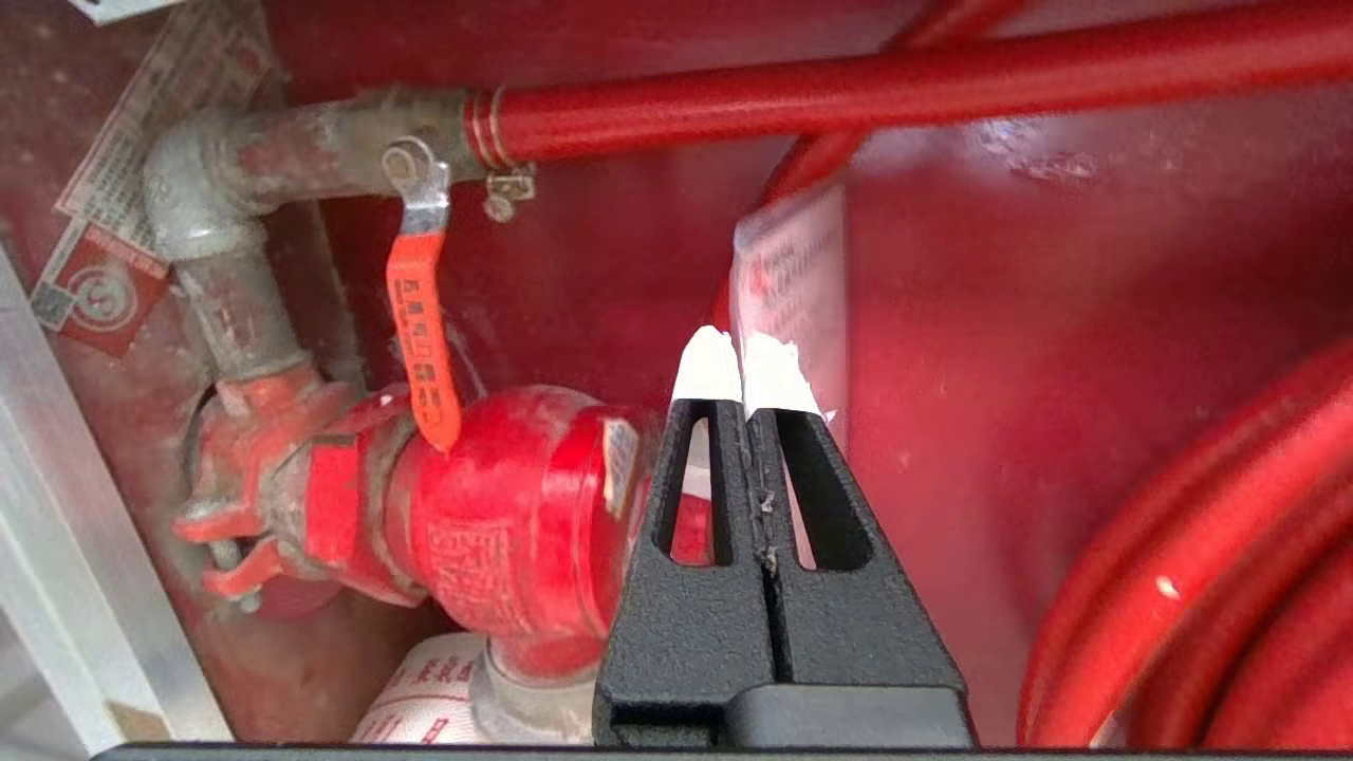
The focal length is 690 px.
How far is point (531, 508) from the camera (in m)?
0.24
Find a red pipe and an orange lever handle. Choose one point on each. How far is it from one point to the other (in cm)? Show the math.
Red pipe: pixel (1280, 43), depth ≈ 16.8 cm
Orange lever handle: pixel (410, 271), depth ≈ 21.2 cm
Difference in the image plane ≈ 23.9 cm
Depth difference = 21.2 − 16.8 = 4.4 cm
Distance = √(difference in the image plane² + depth difference²) = √(23.9² + 4.4²) = 24.3 cm
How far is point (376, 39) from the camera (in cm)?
31.7
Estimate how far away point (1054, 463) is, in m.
0.29
